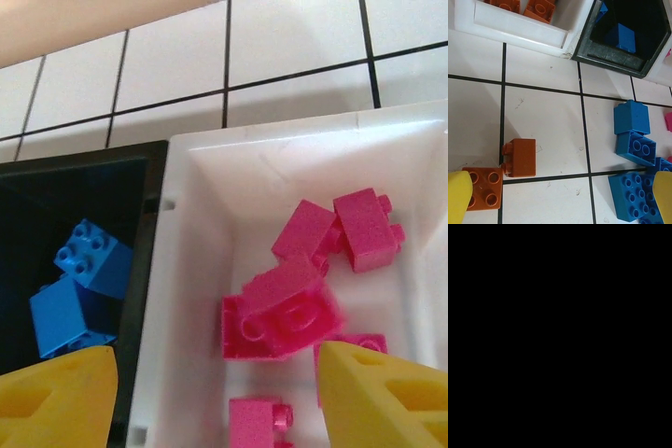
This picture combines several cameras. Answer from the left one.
[request] Which way is the black bin at (x=49, y=166), left or right of the gripper jaws?
[reply] left
[request] What's the along-axis gap between the gripper tips and the black bin at (x=49, y=166)?
[reply] 12.2 centimetres
[request] I'm the arm. In my wrist camera, how far is the black bin at (x=49, y=166) above or below where I'm pointing?
[reply] 1.4 centimetres up
